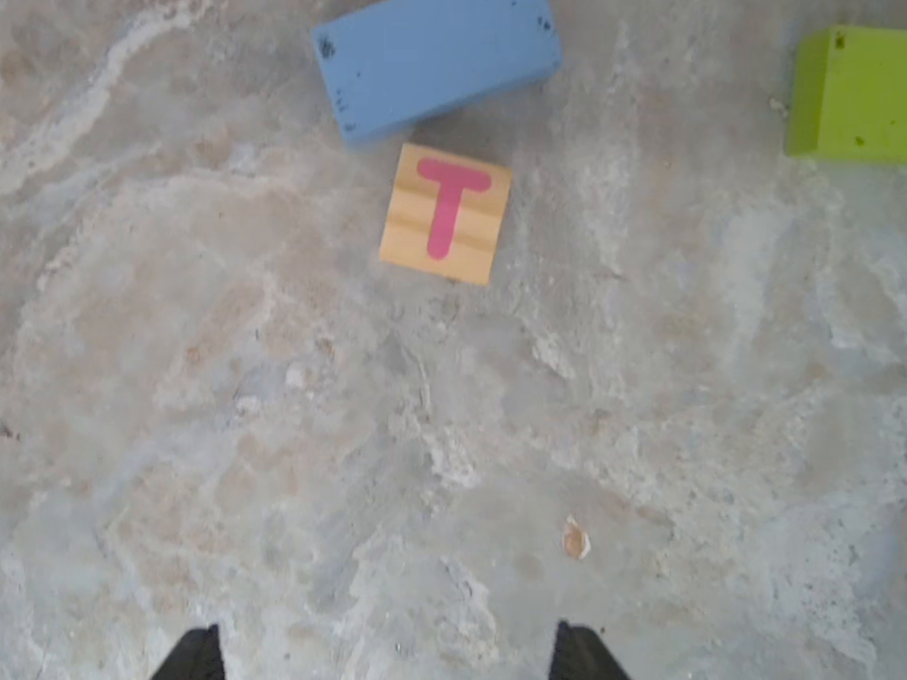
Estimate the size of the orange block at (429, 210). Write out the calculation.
True size ~ 3.0 cm
Edge pixels: (390, 201), (499, 227)
Apparent size = sqrt((499 - 390)**2 + (227 - 201)**2) = 112 px
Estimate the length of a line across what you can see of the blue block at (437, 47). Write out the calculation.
True size ~ 6.1 cm
Edge pixels: (327, 87), (549, 7)
Apparent size = sqrt((549 - 327)**2 + (87 - 7)**2) = 236 px
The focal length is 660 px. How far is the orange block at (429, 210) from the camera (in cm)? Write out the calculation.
Depth = focal length * true size / apparent size = 660 * 3.0 / 112 = 17.7 cm
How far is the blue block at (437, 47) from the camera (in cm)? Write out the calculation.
Depth = focal length * true size / apparent size = 660 * 6.1 / 236 = 17.1 cm
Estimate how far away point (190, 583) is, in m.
0.20
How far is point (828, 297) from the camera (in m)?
0.19
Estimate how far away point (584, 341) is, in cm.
19.2
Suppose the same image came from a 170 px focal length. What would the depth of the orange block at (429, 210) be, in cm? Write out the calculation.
Depth = focal length * true size / apparent size = 170 * 3.0 / 112 = 4.6 cm
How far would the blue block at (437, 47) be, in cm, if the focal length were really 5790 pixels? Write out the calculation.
Depth = focal length * true size / apparent size = 5790 * 6.1 / 236 = 149.7 cm
